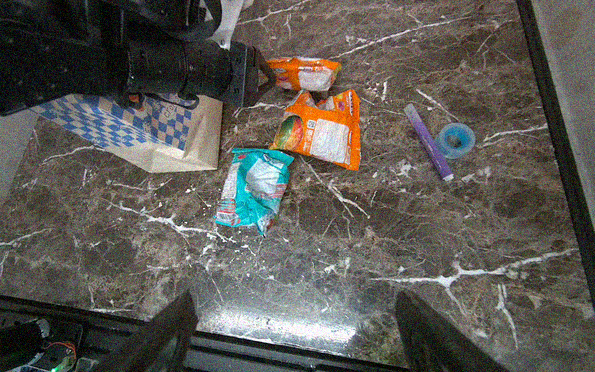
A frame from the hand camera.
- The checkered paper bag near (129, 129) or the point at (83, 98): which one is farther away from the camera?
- The checkered paper bag near (129, 129)
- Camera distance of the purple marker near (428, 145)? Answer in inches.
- 13.1 inches
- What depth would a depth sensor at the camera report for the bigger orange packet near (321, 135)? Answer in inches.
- 13.2 inches
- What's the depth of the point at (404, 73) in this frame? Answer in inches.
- 15.1 inches
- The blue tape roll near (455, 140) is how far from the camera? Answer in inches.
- 13.0 inches
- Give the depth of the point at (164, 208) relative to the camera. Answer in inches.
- 16.1 inches
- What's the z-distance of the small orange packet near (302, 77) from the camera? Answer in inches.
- 14.1 inches
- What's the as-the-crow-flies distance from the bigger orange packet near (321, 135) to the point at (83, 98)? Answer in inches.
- 11.5 inches
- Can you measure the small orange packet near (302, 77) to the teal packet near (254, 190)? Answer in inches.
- 7.8 inches
